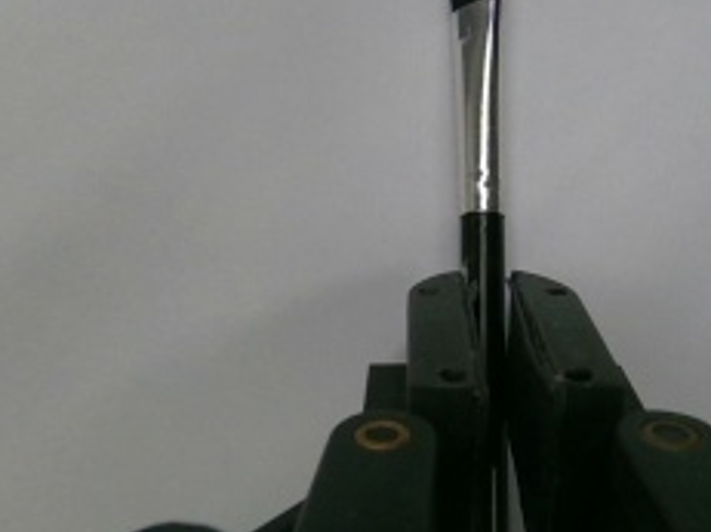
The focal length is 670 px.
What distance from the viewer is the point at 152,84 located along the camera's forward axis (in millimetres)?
125

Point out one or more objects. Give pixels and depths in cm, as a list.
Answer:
- brush (478,109): 11.9 cm

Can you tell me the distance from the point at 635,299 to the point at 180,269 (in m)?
0.08

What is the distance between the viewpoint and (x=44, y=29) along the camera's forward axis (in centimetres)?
12.9

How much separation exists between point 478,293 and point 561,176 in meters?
0.04

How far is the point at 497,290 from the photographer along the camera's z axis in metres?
0.10

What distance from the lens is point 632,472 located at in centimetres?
6.5

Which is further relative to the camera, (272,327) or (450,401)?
(272,327)

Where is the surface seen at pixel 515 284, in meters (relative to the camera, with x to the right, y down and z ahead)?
(0.023, 0.003, 0.092)

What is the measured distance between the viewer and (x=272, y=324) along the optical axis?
0.11 metres

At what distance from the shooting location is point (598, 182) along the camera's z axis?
0.12 meters

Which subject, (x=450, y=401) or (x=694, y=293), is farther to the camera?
(x=694, y=293)

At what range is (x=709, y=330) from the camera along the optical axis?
108 millimetres

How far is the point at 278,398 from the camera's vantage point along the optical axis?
110 mm

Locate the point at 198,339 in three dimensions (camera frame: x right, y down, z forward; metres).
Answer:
(-0.026, 0.012, 0.113)
